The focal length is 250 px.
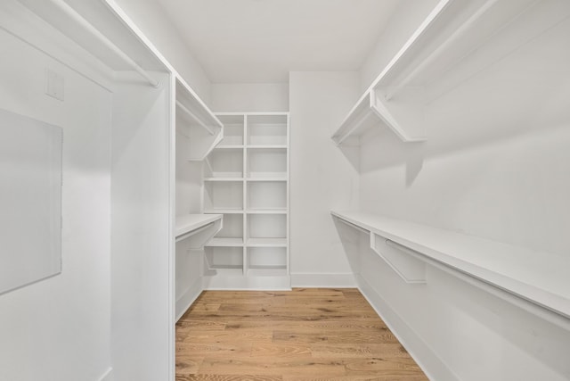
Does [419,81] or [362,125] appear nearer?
[419,81]

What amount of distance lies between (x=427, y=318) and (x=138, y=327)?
4.89ft

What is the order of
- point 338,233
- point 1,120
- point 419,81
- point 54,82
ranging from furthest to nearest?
point 338,233 → point 419,81 → point 54,82 → point 1,120

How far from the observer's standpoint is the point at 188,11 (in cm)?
180

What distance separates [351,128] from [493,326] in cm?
166

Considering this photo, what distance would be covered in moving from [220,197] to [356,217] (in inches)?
63.0

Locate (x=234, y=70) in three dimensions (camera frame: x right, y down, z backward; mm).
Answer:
(-532, -1271, -2645)

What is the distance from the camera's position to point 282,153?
2.89 metres

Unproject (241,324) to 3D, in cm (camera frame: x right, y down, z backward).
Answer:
(-33, 101, -189)

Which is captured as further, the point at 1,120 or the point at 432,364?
the point at 432,364

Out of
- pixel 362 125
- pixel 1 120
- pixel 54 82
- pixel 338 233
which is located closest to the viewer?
pixel 1 120

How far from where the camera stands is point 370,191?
90.9 inches

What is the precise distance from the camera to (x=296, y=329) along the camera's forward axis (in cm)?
181

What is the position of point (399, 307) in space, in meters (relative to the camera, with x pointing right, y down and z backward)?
(0.79, 0.81, -1.74)

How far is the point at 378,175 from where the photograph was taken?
2107 mm

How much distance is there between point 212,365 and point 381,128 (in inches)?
79.0

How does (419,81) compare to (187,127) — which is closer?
(419,81)

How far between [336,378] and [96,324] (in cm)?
122

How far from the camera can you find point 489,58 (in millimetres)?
948

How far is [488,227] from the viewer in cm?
97

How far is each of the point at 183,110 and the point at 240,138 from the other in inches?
52.6

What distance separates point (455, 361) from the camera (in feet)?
3.83

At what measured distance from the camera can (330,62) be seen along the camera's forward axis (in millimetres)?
2520
